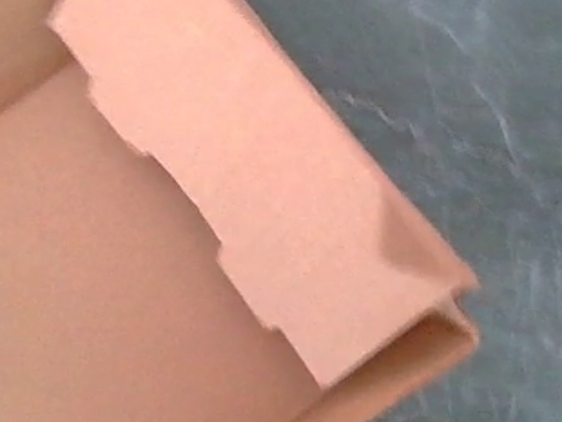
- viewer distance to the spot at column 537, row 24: 6.6 in
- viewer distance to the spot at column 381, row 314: 4.7 in
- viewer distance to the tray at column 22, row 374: 6.3 in
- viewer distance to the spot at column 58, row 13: 6.1 in
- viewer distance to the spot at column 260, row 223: 5.2 in
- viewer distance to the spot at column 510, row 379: 6.0 in
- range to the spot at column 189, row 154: 5.5 in
